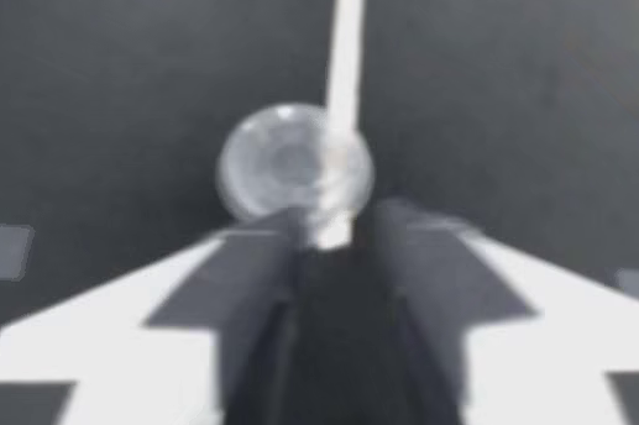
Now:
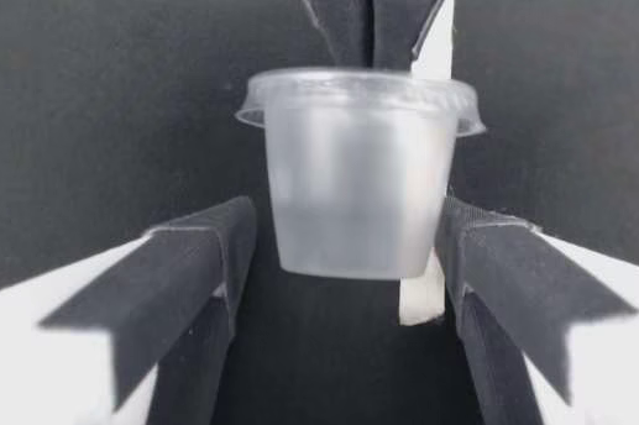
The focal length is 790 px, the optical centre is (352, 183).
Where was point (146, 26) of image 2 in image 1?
[169, 88]
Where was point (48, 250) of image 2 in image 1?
[112, 209]
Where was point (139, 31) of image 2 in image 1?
[165, 91]
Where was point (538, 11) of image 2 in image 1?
[401, 83]
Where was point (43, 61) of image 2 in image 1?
[108, 107]
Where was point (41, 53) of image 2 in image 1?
[107, 103]
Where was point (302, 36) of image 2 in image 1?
[262, 95]
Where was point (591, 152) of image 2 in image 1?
[431, 159]
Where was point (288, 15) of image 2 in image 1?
[254, 83]
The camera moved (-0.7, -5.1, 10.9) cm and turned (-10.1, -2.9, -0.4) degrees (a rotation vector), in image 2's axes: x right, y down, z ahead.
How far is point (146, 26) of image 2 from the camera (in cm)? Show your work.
Same point in image 1: (169, 88)
Lens distortion: small
With the camera's turn undone = (169, 88) rotated by (10.1, 2.9, 0.4) degrees = (206, -57)
Shift in y = -57 − 26 = -83 px
Pixels from centre = -57 − 183 = -240 px
Depth = (focal length × move down − pixels from centre × move ahead) ÷ shift = (790 × (-5.1) − (-240) × 10.9) ÷ (-83) = (-4029 − (-2616)) ÷ (-83) = -1413 ÷ (-83) = 17.0 cm
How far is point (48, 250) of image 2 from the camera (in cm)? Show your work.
Same point in image 1: (112, 209)
Lens distortion: small
With the camera's turn undone = (112, 209) rotated by (10.1, 2.9, 0.4) degrees = (153, 68)
Shift in y = 68 − 250 = -182 px
Pixels from centre = 68 − 183 = -115 px
Depth = (focal length × move down − pixels from centre × move ahead) ÷ shift = (790 × (-5.1) − (-115) × 10.9) ÷ (-182) = (-4029 − (-1253.5)) ÷ (-182) = -2775.5 ÷ (-182) = 15.2 cm
